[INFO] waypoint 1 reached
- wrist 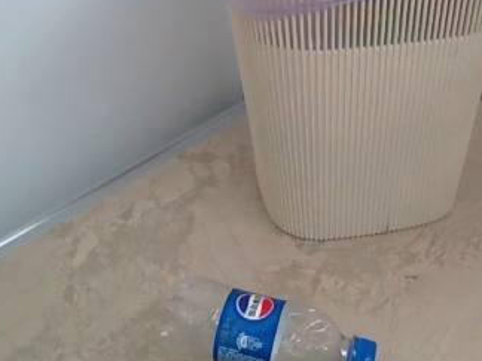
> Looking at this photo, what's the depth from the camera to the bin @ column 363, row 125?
Around 0.475 metres.
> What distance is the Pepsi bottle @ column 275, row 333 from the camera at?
Around 0.401 metres.
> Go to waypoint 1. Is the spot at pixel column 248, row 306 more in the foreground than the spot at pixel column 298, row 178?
Yep.
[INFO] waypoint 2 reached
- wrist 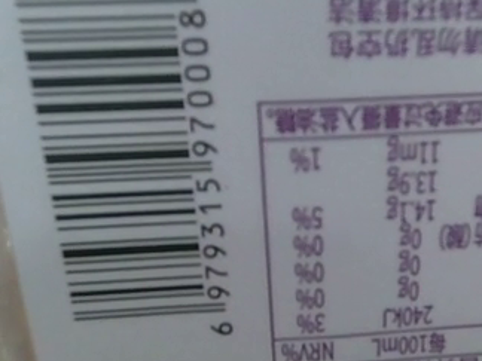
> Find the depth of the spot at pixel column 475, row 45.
Around 0.045 metres.
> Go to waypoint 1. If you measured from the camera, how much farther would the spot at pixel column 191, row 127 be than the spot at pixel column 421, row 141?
Around 0.365 metres.
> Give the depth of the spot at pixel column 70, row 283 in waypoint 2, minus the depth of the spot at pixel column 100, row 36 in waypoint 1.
-0.645 metres.
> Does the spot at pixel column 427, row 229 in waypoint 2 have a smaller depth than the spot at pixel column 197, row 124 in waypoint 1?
Yep.
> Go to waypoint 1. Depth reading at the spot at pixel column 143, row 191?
Around 0.655 metres.
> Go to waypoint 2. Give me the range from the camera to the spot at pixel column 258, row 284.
Around 0.051 metres.
